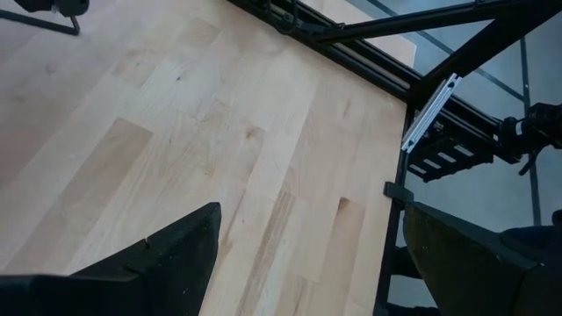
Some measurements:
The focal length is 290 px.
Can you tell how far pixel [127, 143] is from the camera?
approximately 354 mm

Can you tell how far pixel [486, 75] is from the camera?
approximately 2211 mm

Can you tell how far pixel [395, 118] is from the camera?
approximately 535 mm

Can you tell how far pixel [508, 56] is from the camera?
approximately 2429 mm

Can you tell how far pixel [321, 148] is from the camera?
approximately 452 mm

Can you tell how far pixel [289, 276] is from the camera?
approximately 366 mm

